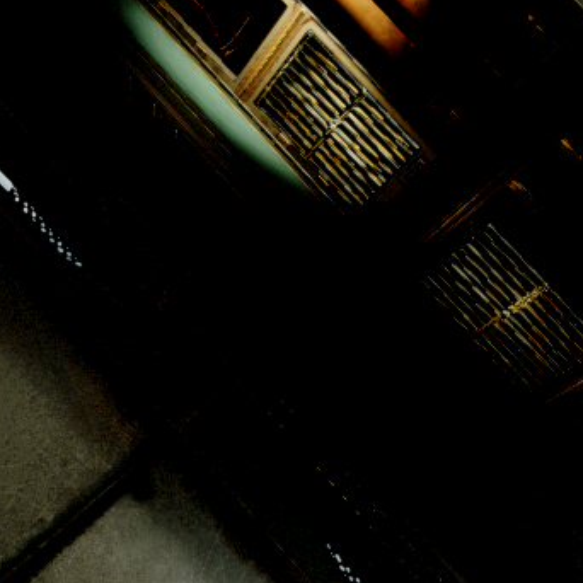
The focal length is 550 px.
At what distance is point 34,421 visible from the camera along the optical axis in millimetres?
1989

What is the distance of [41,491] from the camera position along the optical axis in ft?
5.97

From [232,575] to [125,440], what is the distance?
2.38 feet

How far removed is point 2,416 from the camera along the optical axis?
6.26ft

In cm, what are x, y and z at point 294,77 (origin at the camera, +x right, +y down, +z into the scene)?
(-1, -172, 473)

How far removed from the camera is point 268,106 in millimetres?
4995

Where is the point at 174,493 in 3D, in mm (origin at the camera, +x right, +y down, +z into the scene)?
(-508, 877, 2229)

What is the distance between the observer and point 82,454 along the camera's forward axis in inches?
80.4

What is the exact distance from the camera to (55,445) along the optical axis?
198 centimetres

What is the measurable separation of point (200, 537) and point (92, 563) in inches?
20.1

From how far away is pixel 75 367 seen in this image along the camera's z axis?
91.1 inches

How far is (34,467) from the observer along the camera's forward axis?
1862 millimetres

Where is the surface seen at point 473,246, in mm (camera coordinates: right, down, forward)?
(1400, -322, 4562)

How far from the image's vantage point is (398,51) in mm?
4487

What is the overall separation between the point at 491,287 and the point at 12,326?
12.3 feet
